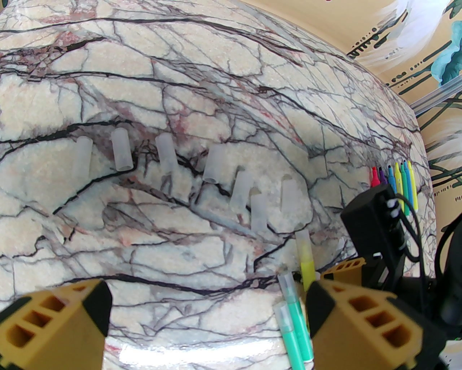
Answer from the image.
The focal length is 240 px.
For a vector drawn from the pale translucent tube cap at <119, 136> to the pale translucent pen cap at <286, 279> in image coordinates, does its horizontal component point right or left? right
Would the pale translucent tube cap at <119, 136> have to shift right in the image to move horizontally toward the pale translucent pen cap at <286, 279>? yes
